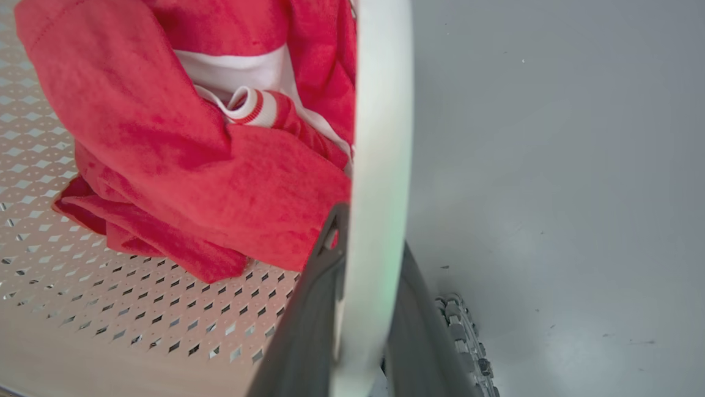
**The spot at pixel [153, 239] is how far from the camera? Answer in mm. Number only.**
207

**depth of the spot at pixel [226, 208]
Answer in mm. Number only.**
155

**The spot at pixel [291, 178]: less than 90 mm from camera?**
No.

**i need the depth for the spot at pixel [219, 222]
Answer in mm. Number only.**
158

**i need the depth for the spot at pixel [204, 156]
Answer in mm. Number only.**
156

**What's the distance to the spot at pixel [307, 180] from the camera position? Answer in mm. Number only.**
159

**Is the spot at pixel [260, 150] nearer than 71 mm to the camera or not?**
No.

